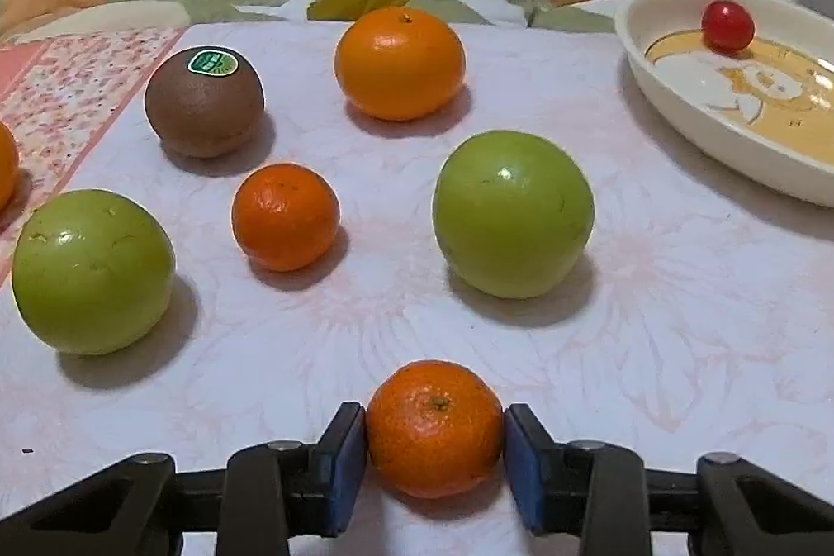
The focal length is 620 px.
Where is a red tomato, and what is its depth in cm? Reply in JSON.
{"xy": [727, 26], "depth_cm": 31.3}
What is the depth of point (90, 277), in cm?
16.3
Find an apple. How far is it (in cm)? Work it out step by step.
Location: (511, 205)
Endpoints: (477, 289), (543, 138)
Size in the image = sqrt((543 - 477)^2 + (289 - 138)^2) = 165 px
Physical size: about 5.2 cm
Distance = focal length * physical size / size in the image = 620 * 5.2 / 165 = 19.5 cm
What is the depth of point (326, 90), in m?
0.297
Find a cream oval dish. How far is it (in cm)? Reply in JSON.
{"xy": [809, 112], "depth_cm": 28.7}
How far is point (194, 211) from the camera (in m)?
0.239
